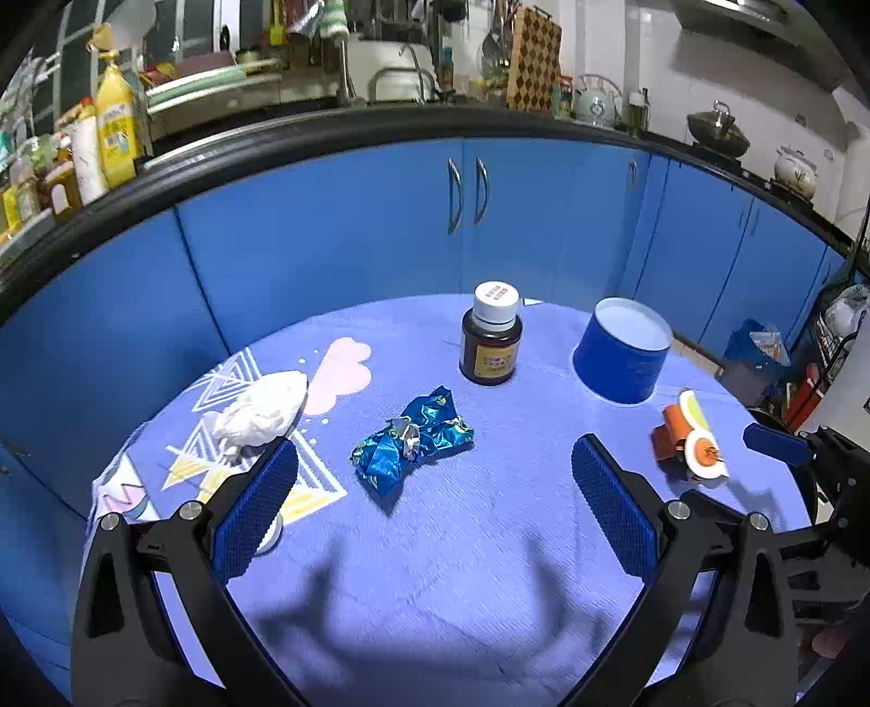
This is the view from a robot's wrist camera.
In which direction, leftward or rightward from the camera, would a sideways sweep of the white crumpled tissue bring it into contact with the brown bottle at [491, 338]?
Answer:
rightward
Which way should the wrist shift in the image, right or left, to go from hovering above the crumpled blue foil wrapper to hovering above the white crumpled tissue?
Answer:
left
Measuring how far the brown bottle at [491, 338] is from the blue paper cup, with the tape's end hooked on the blue paper cup, which way does the tape run across the photo: right or left?
Answer:
left
If you reflected this image in a mirror held along its bottom edge, would the reflection show the blue paper cup to the left or right of the crumpled blue foil wrapper?
Answer:
right
